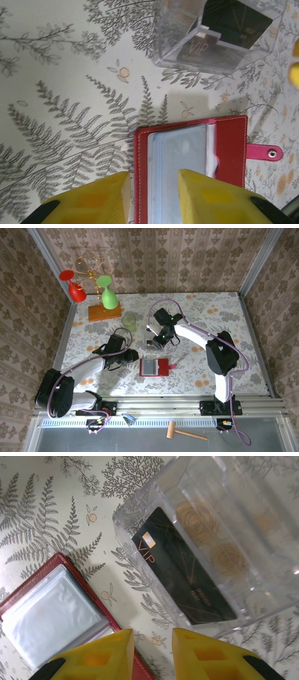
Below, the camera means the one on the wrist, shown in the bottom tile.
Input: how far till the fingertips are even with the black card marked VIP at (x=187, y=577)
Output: 1.4 in
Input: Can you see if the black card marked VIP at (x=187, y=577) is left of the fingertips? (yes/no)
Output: no
